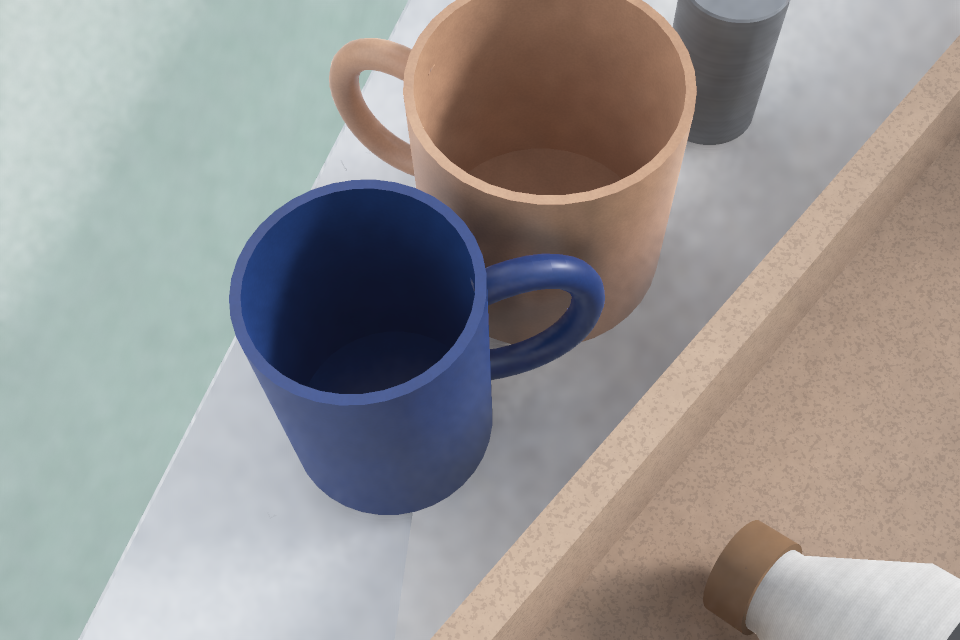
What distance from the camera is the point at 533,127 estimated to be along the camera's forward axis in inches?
15.37

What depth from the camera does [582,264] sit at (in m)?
0.30

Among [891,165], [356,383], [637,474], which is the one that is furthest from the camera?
[356,383]

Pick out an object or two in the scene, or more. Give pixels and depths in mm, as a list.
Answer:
- mug (540, 135): 395 mm

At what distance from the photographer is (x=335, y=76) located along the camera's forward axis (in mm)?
348

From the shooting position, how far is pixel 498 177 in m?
0.40

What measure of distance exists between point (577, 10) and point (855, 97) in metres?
0.14

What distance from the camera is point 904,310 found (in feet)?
1.21

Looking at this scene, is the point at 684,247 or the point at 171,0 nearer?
the point at 684,247

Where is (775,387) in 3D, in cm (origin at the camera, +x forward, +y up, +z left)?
(35.6, -2.3, -9.9)

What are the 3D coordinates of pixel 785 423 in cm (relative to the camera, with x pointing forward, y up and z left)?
(35.0, -3.4, -10.0)

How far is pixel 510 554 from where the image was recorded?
0.851ft

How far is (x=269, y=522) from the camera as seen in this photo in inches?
13.50

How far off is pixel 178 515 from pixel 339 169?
14.2cm

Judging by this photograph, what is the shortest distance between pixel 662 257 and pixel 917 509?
0.12 metres

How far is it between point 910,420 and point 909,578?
9.2cm

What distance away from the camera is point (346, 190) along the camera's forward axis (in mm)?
291

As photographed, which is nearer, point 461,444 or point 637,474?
point 637,474
